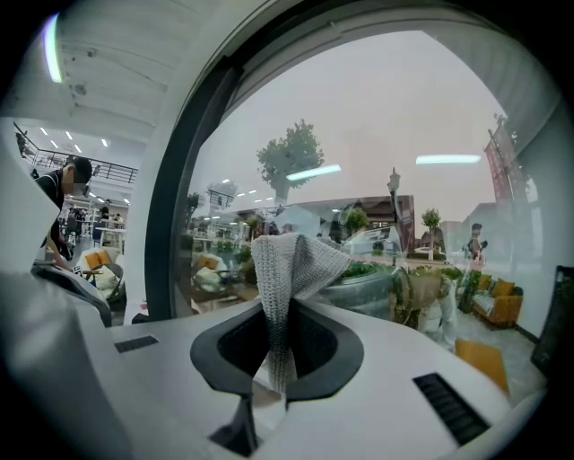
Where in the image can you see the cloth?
(291, 260)

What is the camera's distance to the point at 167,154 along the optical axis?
1.612ft

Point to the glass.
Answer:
[387, 116]
